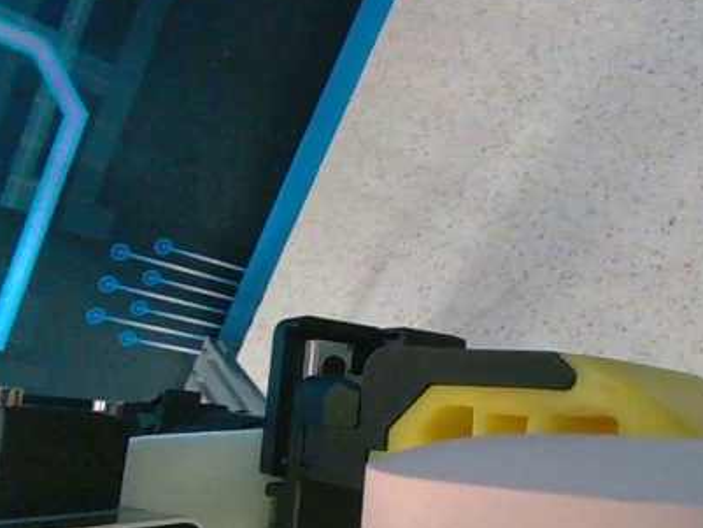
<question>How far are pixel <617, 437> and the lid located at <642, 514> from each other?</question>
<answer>3.0 centimeters</answer>
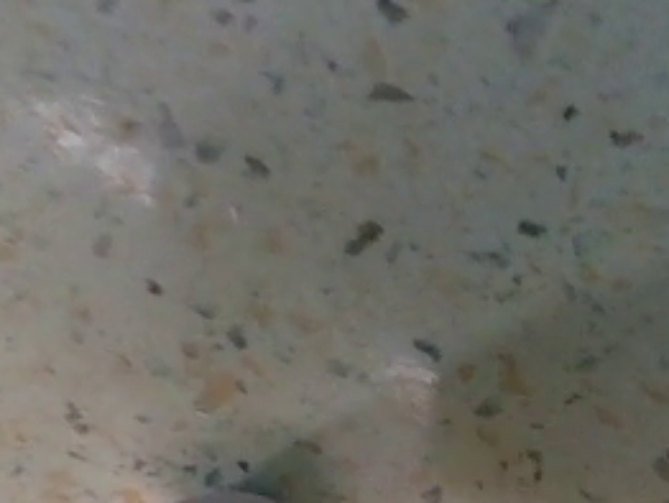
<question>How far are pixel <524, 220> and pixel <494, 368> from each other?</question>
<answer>1.5 centimeters</answer>
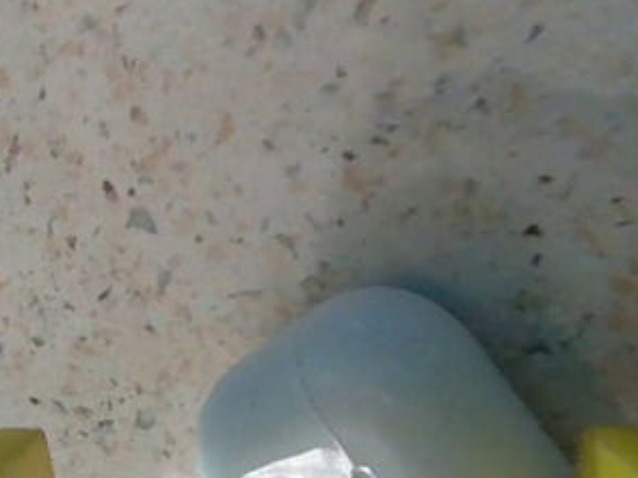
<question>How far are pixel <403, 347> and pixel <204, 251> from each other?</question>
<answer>3.7 centimeters</answer>
